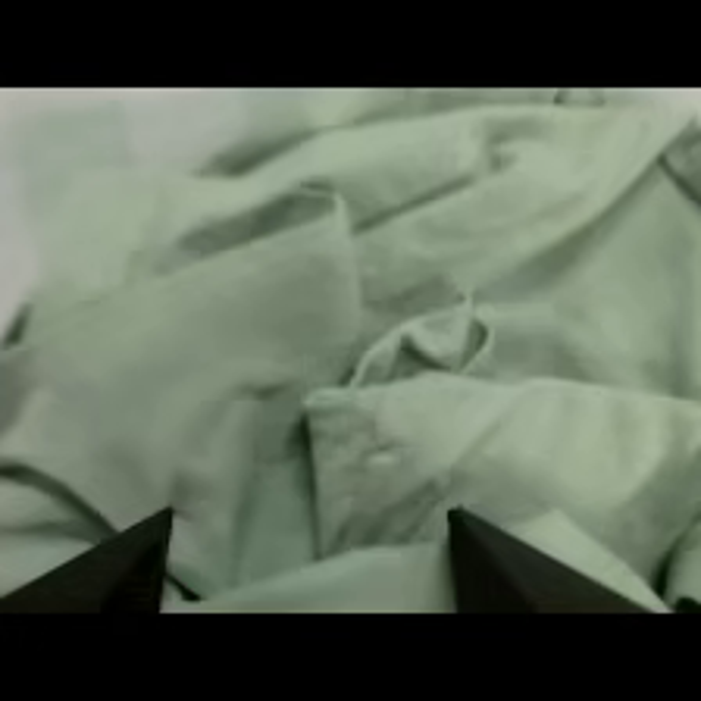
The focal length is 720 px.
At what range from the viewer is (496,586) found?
0.528 feet

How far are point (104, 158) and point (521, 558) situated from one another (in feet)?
0.60

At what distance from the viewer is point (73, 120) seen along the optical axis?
24.4 cm

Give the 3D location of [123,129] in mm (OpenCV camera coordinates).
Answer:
(-61, -88, 243)

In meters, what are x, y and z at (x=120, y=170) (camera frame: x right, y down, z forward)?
(-0.062, -0.074, 0.243)

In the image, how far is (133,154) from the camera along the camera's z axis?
24.3 cm

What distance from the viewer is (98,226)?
241 millimetres

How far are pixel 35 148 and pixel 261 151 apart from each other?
0.253ft

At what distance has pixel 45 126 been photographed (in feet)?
0.80

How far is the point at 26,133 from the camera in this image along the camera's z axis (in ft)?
0.80

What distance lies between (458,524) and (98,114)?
17.8cm

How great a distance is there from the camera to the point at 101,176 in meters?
0.24

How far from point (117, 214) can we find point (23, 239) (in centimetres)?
3.4

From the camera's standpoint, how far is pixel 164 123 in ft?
0.79

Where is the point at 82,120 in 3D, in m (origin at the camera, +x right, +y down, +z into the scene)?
(-0.075, -0.091, 0.244)

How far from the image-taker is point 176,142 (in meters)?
0.24
